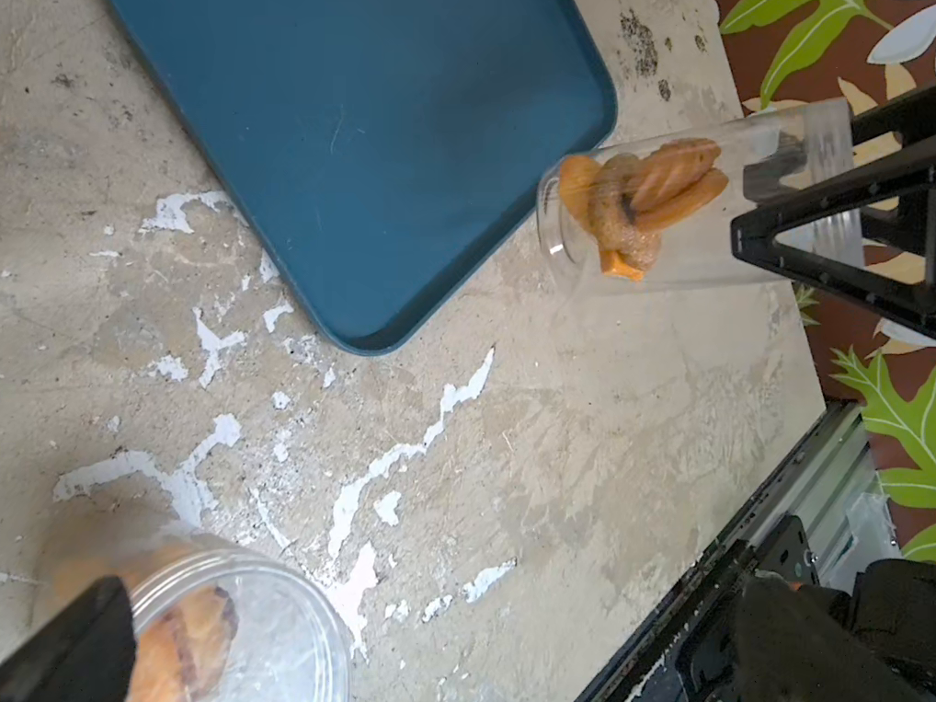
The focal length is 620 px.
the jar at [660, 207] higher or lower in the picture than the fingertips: higher
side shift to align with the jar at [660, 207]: right: 0.093 meters
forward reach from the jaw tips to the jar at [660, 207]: 0.178 meters
